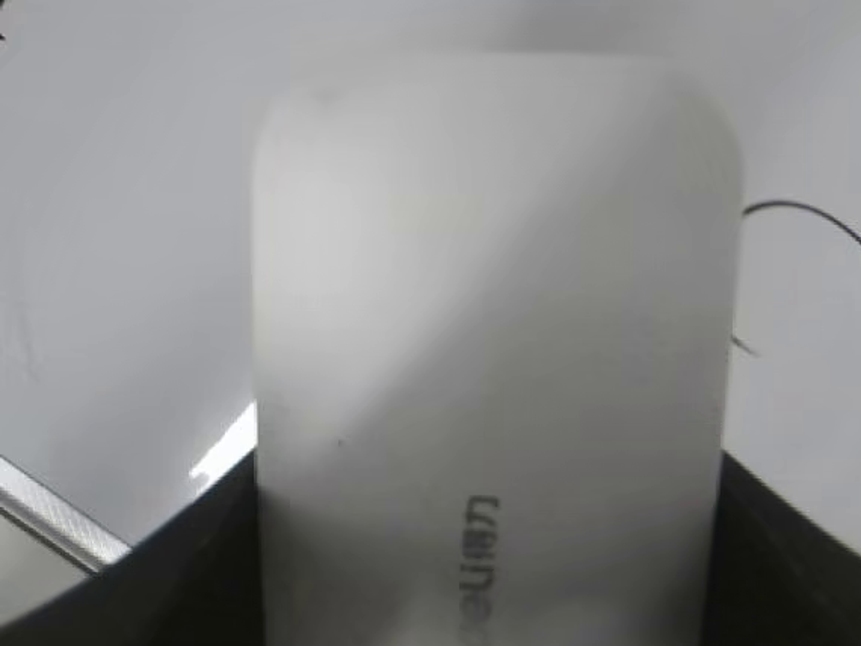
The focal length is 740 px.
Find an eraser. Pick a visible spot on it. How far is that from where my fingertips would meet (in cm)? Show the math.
Where the fingertips would meet: pixel (479, 489), depth ≈ 12.1 cm
Eraser: pixel (499, 272), depth ≈ 8.9 cm
Forward = object depth - fingertip depth = 8.9 - 12.1 = -3.2 cm
Right of the fingertips ≈ 0.3 cm
Down from the fingertips ≈ -3.3 cm
Straight-line distance = √(forward² + right² + down²) = √((-3.2)² + 0.3² + (-3.3)²) = 4.6 cm
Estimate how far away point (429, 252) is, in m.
0.088
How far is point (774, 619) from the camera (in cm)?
8.3
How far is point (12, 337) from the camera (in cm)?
29.8
